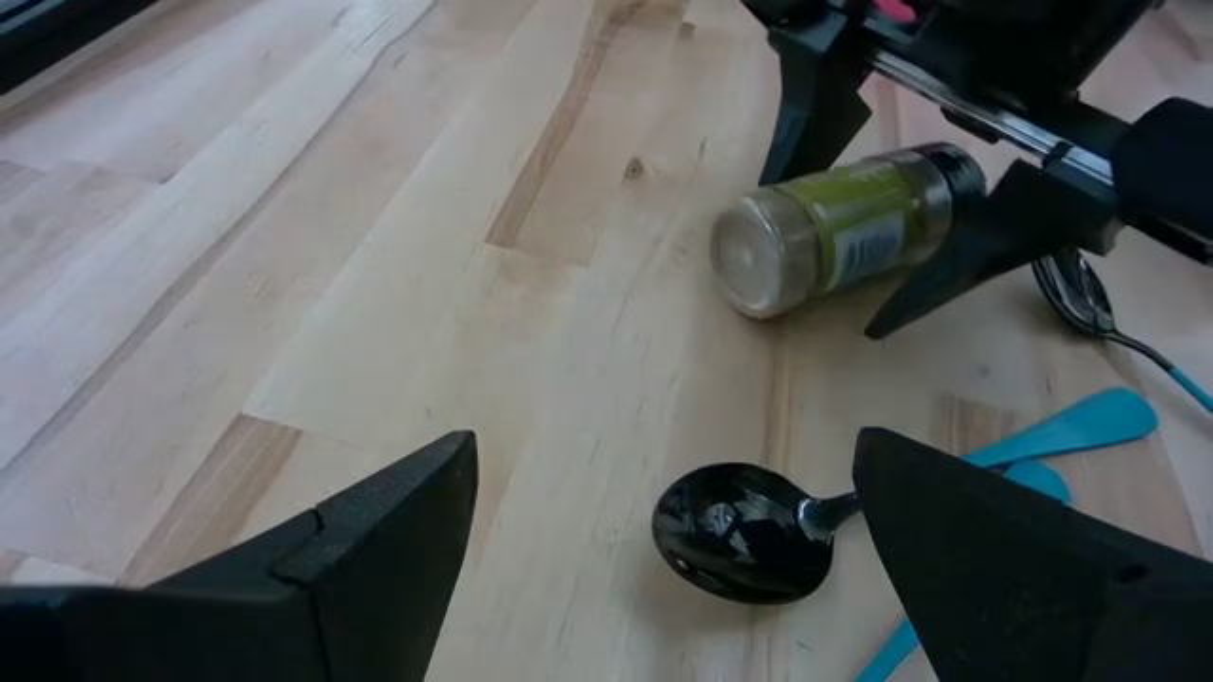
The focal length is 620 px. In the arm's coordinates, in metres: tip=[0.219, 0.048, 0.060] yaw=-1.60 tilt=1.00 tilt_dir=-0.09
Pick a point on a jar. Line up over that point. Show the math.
Jar: at (832, 256)
Where the gripper would land: (624, 582)
Gap right in the picture ≈ 0.068 m
Gap up in the picture ≈ 0.099 m
Picture right, in the arm's axes = (cos(yaw), sin(yaw)) = (cos(-1.60), sin(-1.60)) = (-0.029, -1.000)
Picture up, in the arm's axes = (-sin(yaw), cos(yaw)) = (1.000, -0.029)
Move = gap right × picture right + gap up × picture up = 0.068 × (-0.029, -1.000) + 0.099 × (1.000, -0.029) = (0.097, -0.071) m
Target = tip + move = (0.219, 0.048) + (0.097, -0.071) = (0.316, -0.023) m
Length of the move = √(0.097² + (-0.071)²) = 0.120 m
Lined up before the move (within 0.02 m)? 0.120 ≥ 0.02, so no
